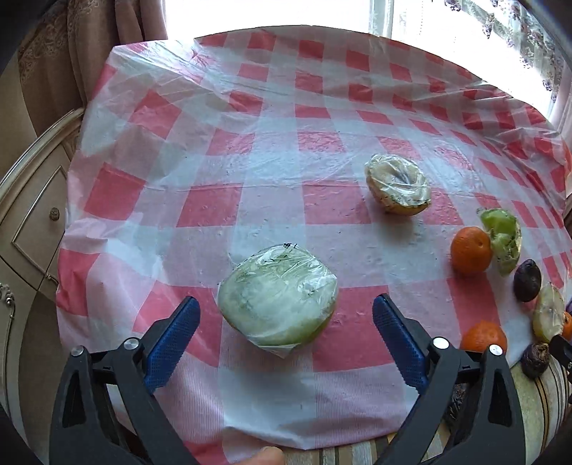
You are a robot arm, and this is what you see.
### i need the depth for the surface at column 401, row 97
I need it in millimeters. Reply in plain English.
The depth is 390 millimeters.

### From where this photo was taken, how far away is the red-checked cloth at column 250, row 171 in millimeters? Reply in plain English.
About 224 millimeters from the camera.

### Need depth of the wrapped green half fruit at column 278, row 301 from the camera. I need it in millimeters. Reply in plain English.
About 106 millimeters.

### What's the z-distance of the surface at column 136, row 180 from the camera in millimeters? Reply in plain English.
The depth is 192 millimeters.

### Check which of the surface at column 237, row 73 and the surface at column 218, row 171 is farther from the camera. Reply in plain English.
the surface at column 237, row 73

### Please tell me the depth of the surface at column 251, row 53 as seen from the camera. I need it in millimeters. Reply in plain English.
Close to 346 millimeters.

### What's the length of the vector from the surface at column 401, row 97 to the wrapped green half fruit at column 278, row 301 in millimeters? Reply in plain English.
534 millimeters or so.

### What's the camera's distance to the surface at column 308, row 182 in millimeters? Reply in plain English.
It's about 212 millimeters away.

